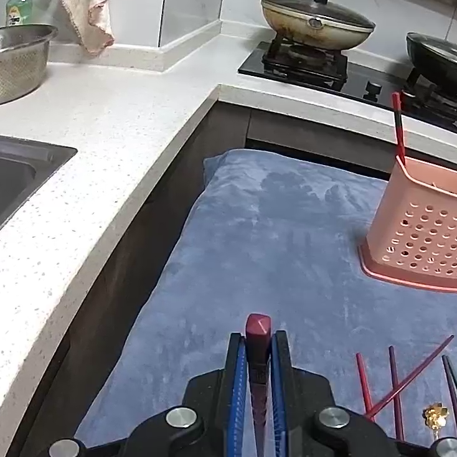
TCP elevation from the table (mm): 208
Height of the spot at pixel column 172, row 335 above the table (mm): 0
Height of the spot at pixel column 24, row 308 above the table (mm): 69
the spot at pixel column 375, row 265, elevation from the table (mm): 16
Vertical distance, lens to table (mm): 319
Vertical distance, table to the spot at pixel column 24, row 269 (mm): 69
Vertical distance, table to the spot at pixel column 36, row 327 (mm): 69
